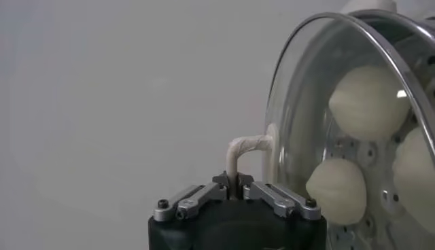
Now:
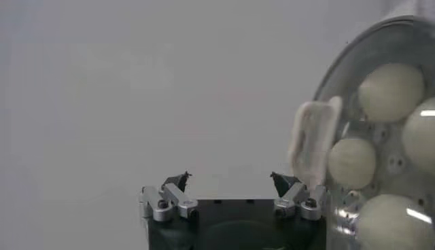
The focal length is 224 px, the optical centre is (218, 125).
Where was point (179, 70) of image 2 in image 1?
[123, 113]
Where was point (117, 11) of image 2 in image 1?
[39, 62]
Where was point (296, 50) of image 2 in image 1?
[248, 58]
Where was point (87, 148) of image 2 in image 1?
[43, 223]
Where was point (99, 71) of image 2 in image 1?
[35, 134]
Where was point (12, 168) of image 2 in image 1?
out of view
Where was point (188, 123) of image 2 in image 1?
[148, 168]
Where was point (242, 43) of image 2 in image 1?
[187, 64]
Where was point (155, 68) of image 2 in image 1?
[96, 116]
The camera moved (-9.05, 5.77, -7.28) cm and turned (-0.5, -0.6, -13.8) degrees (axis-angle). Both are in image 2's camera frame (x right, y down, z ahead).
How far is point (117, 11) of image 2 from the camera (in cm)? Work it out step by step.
In image 1: (39, 62)
Lens distortion: small
With the camera's turn undone = (39, 62) rotated by (0.5, 0.6, 13.8) degrees = (62, 20)
Parallax in x = 62 − 117 = -55 px
Pixels from centre = 62 − 218 = -156 px
Depth = (focal length × move right − pixels from centre × move ahead) / parallax = (224 × (-9.05) − (-156) × (-7.28)) / (-55) = (-2027.2 − 1135.68) / (-55) = -3162.88 / (-55) = 57.5 cm
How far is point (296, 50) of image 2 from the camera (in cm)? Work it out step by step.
In image 1: (248, 58)
Lens distortion: small
With the camera's turn undone = (248, 58) rotated by (0.5, 0.6, 13.8) degrees = (266, 65)
Parallax in x = 266 − 296 = -30 px
Pixels from centre = 266 − 218 = 48 px
Depth = (focal length × move right − pixels from centre × move ahead) / parallax = (224 × (-9.05) − 48 × (-7.28)) / (-30) = (-2027.2 − (-349.44)) / (-30) = -1677.76 / (-30) = 55.9 cm
